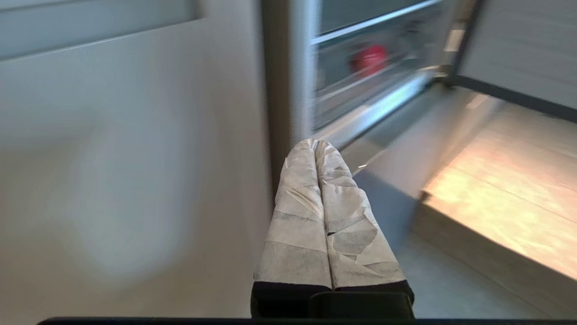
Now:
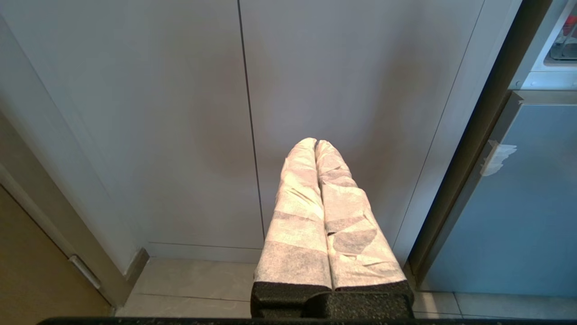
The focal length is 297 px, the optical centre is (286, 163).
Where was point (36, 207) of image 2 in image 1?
out of view
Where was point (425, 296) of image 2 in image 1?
out of view
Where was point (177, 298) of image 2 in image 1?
out of view
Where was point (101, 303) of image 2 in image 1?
out of view
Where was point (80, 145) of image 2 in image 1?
out of view
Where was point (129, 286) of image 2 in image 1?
out of view
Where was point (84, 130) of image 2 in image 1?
out of view
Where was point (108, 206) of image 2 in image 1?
out of view
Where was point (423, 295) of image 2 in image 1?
out of view
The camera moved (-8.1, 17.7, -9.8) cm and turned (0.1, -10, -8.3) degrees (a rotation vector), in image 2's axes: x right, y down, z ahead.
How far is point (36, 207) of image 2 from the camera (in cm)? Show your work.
Same point in image 1: out of view, so can't triangulate
Estimated depth ≈ 70.7 cm
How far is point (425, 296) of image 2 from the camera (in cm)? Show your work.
Same point in image 1: out of view, so can't triangulate
Estimated depth ≈ 107.9 cm
